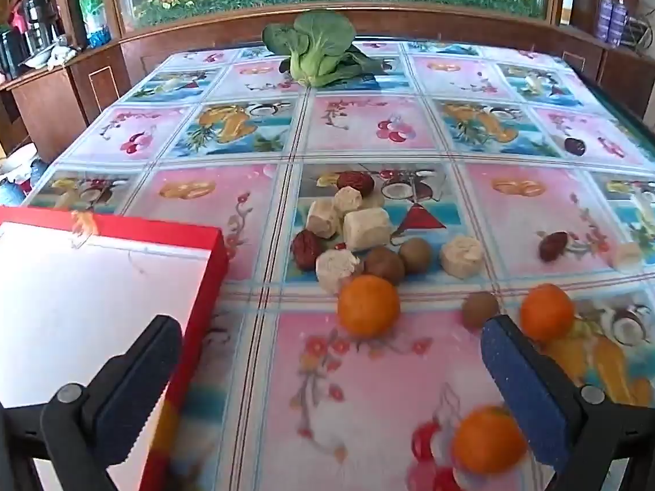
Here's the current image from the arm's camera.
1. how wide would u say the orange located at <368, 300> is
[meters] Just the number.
0.031
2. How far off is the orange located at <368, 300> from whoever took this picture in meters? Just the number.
0.169
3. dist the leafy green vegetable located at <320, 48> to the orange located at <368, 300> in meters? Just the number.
0.334
